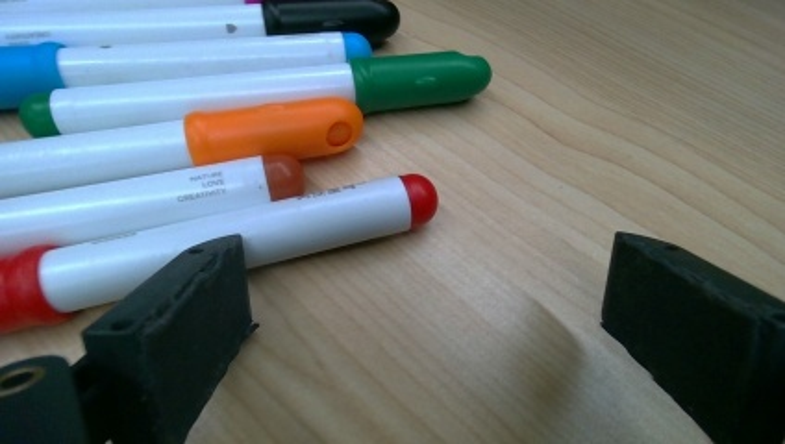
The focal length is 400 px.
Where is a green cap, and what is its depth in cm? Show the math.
Pixel: (413, 80)
Edge pixels: (356, 86), (491, 73)
Size in the image = √((491 − 356)² + (86 − 73)²) = 136 px
Physical size ≈ 4.6 cm
Depth = focal length × physical size / size in the image = 400 × 4.6 / 136 = 13.5 cm
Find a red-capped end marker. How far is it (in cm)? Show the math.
Pixel: (421, 189)
Edge pixels: (416, 174), (427, 223)
Size in the image = √((427 − 416)² + (223 − 174)²) = 50 px
Physical size ≈ 1.3 cm
Depth = focal length × physical size / size in the image = 400 × 1.3 / 50 = 10.4 cm
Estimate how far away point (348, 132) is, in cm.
12.0
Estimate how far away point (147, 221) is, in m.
0.098
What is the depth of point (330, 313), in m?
0.102
